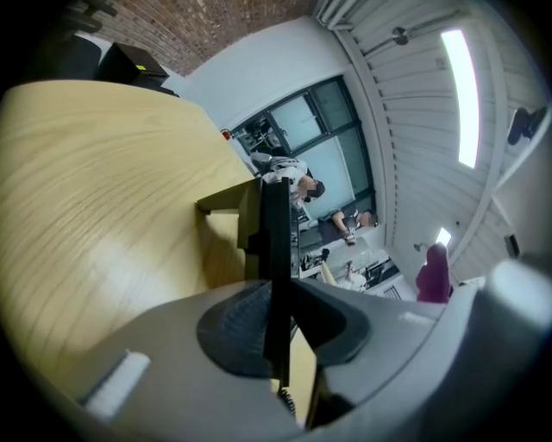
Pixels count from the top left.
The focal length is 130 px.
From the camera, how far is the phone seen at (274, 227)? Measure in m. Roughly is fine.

0.11 m

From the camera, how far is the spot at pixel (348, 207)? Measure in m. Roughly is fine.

2.82 m

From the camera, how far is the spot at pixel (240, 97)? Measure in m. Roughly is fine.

1.36 m

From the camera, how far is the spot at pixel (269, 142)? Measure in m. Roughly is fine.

2.02 m

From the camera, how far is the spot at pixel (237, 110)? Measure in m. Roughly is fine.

1.46 m

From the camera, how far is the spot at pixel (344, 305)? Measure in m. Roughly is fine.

0.06 m

